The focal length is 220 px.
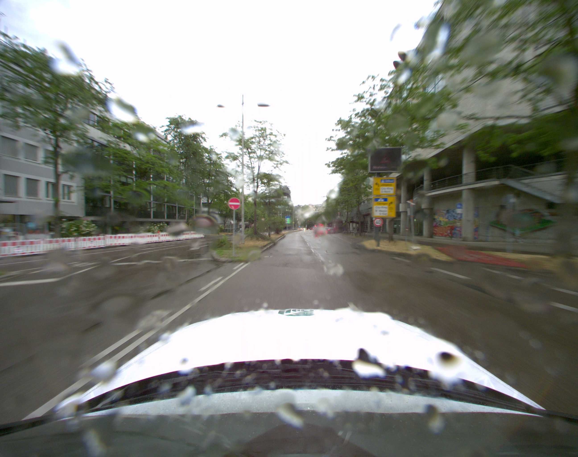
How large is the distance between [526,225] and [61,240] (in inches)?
1349

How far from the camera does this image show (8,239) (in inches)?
512

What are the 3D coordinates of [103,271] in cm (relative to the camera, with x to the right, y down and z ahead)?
(-761, 173, 868)

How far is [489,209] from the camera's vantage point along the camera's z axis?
60.0ft

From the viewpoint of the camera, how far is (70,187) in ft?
76.8

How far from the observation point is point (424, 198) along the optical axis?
84.0 feet

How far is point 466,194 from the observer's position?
61.5 ft

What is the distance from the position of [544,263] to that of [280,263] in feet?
32.4

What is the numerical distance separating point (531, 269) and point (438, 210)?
18753mm

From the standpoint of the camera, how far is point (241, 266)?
914cm

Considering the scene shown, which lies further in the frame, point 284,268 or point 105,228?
point 105,228

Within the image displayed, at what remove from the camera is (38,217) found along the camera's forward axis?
20.4m

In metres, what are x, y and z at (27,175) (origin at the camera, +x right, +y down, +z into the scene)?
(-23.79, -4.57, 19.41)

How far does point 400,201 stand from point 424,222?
13.5 m

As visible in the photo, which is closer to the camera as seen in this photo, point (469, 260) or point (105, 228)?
point (469, 260)

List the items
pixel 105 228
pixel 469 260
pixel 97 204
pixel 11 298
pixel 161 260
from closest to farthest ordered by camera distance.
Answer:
pixel 11 298 → pixel 469 260 → pixel 161 260 → pixel 105 228 → pixel 97 204

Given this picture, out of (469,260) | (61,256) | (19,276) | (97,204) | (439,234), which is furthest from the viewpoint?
(97,204)

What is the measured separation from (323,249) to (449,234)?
1539 cm

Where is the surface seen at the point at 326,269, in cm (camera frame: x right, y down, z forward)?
(127, 156, 811)

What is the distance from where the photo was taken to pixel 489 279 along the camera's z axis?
6.32 meters

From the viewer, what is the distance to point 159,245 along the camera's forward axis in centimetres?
2590

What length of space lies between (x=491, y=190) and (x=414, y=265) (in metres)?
15.9

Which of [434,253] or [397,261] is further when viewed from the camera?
[434,253]
